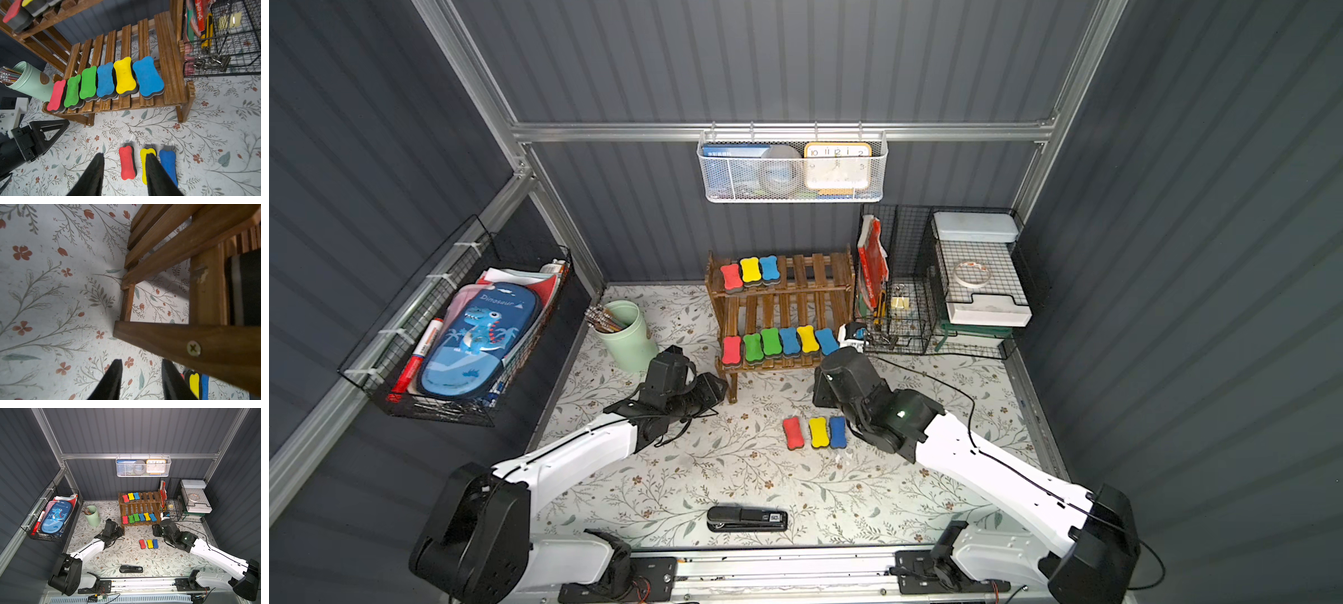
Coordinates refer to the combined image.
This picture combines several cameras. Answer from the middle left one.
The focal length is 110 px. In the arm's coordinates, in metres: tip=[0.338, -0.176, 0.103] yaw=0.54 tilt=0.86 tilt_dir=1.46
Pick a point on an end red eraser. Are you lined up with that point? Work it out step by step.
End red eraser: pixel (258, 285)
Where the gripper would land if lowered straight down: (107, 346)
Error right in the image ≈ 0.018 m
Error up in the image ≈ 0.049 m
Image right, in the arm's axes = (cos(yaw), sin(yaw)) = (cos(0.54), sin(0.54)) = (0.858, 0.514)
Image up, in the arm's axes = (-sin(yaw), cos(yaw)) = (-0.514, 0.858)
Move = error right · image right + error up · image up = 0.018 · (0.858, 0.514) + 0.049 · (-0.514, 0.858) = (-0.010, 0.051) m
Target = tip + move = (0.338, -0.176) + (-0.010, 0.051) = (0.328, -0.125) m
Distance to move = √((-0.010)² + 0.051²) = 0.052 m
Lined up (within 0.02 m)? 0.052 ≥ 0.02, so no
